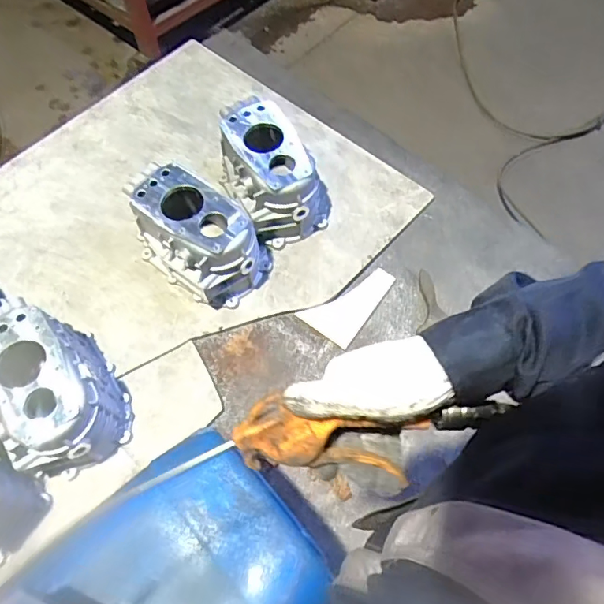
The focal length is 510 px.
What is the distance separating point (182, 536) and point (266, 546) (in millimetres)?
104

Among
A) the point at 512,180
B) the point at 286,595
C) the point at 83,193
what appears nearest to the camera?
the point at 286,595

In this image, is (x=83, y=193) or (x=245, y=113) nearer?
(x=245, y=113)

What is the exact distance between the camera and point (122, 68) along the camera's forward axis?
1.89 metres

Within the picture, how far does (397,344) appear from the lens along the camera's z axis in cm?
36.8

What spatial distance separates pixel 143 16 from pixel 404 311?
1.47 m

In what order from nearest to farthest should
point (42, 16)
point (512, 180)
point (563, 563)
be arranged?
point (563, 563) < point (512, 180) < point (42, 16)

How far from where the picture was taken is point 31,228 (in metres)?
1.08

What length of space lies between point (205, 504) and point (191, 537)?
4.0 centimetres

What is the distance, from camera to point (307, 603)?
0.59m

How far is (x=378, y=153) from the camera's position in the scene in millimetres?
1153

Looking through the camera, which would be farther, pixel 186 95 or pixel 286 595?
pixel 186 95

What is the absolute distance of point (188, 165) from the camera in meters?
1.18

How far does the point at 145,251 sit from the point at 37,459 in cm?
43.7

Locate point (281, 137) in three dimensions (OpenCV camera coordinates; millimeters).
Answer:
(-41, -325, 1009)

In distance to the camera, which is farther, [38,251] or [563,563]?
[38,251]

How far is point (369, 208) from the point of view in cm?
108.7

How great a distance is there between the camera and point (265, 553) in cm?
60.3

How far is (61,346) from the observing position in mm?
803

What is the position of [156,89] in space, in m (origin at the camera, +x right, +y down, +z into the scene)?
(-0.353, -0.515, 1.238)

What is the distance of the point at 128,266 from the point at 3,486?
0.46m

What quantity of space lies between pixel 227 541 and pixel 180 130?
3.061 ft

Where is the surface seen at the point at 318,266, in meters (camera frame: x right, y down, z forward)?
(0.034, -0.072, 1.020)
